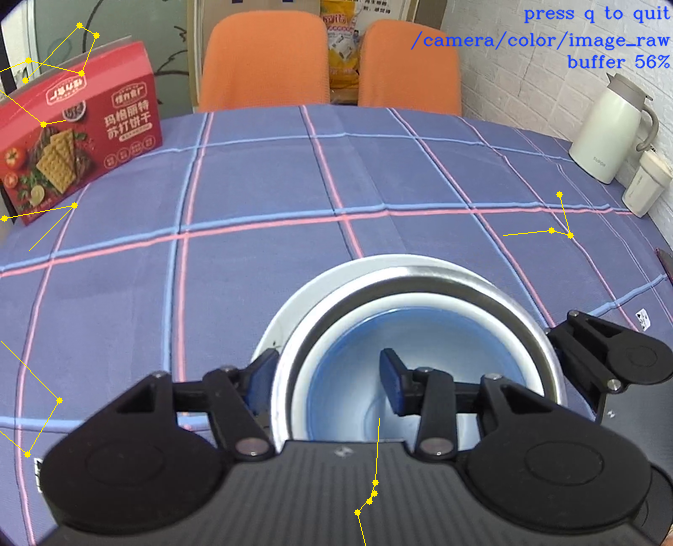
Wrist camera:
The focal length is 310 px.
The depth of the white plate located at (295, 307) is 15.1 centimeters.
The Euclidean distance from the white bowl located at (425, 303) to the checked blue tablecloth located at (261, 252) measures 15.1 centimeters.
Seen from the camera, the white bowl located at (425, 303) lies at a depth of 14.1 centimeters.
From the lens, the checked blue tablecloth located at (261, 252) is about 24.5 centimeters away.
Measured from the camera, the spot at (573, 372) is 12.6 centimeters away.
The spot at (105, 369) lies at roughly 16.1 centimeters from the camera.
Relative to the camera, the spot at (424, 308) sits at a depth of 14.2 centimeters.
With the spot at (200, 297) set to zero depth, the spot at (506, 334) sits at -7.7 centimeters.
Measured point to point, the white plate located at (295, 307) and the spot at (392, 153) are 29.7 centimeters apart.
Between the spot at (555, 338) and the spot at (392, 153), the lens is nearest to the spot at (555, 338).
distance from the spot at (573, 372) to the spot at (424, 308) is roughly 8.9 centimeters
